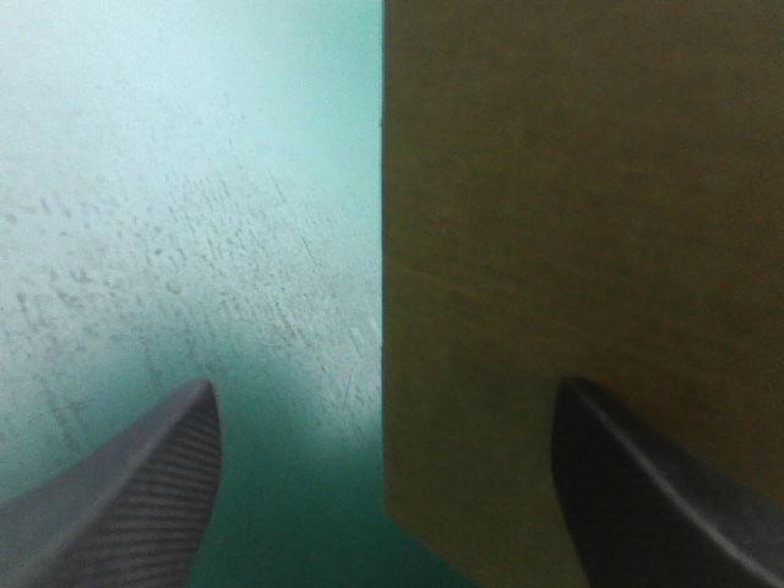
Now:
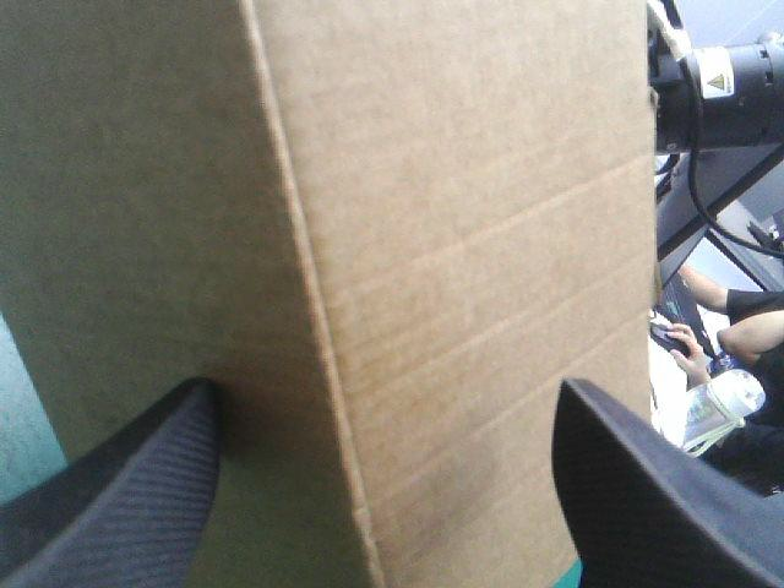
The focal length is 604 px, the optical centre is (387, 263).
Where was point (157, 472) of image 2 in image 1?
on the gripper
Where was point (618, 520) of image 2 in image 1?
on the gripper
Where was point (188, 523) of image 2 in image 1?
on the gripper
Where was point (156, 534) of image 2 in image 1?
on the gripper
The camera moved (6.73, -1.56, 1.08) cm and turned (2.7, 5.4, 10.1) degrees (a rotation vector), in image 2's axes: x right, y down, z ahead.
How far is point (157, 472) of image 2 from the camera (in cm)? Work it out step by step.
Match in image 1: it moves with the camera, so can't triangulate
Depth: about 9.0 cm
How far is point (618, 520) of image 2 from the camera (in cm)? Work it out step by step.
Match in image 1: it moves with the camera, so can't triangulate
Depth: about 9.2 cm
